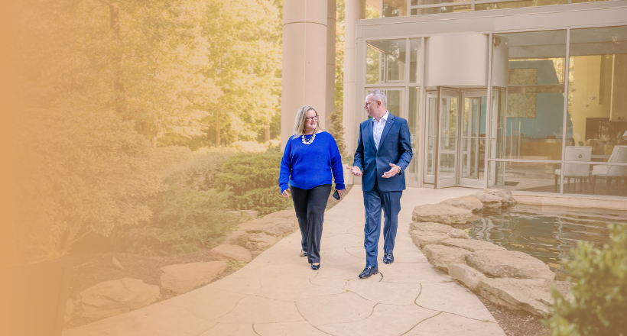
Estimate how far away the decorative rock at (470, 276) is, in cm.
473.4
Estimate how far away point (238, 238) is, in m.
6.71
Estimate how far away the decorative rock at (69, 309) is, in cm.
387.3
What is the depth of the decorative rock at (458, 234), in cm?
663.7
